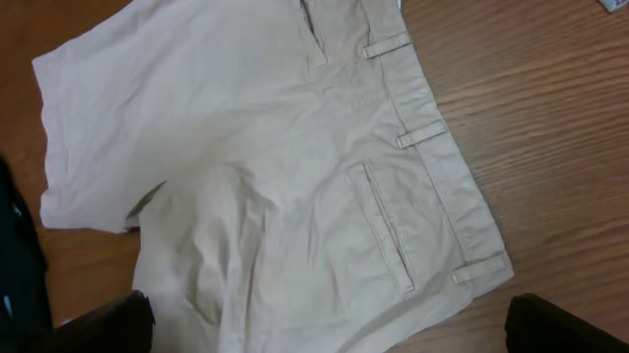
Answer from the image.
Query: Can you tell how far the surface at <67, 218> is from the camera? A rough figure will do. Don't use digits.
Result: Fifty-six centimetres
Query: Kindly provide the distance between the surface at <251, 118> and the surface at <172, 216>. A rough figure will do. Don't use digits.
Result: Sixteen centimetres
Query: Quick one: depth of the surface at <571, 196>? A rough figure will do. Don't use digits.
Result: Thirty-five centimetres
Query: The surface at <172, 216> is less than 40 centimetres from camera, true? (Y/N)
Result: N
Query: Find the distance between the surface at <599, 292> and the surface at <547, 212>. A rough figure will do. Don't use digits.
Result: Eight centimetres
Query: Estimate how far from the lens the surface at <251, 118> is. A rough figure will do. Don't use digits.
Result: Forty-seven centimetres
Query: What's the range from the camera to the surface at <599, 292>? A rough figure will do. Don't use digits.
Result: Thirty-four centimetres
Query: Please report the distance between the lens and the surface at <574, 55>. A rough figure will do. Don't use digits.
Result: Thirty-six centimetres
